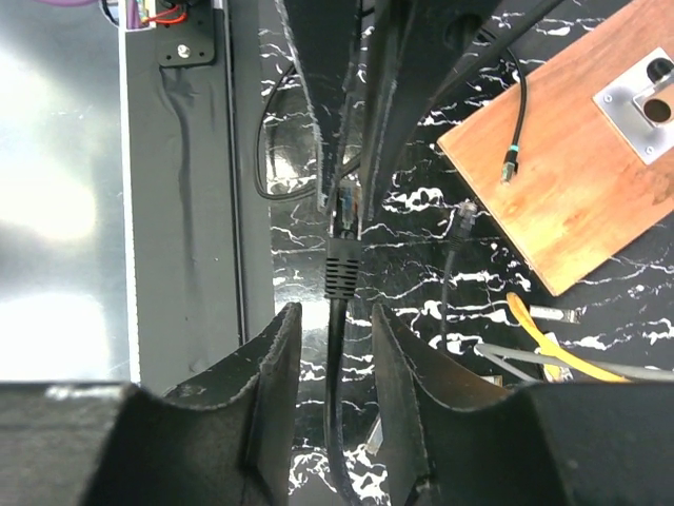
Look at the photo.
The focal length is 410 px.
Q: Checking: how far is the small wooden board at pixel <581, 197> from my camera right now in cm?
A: ~46.3 cm
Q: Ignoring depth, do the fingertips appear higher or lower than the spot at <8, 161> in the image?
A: lower
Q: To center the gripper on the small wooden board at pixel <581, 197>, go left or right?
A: right
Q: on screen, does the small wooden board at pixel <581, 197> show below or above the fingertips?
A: above
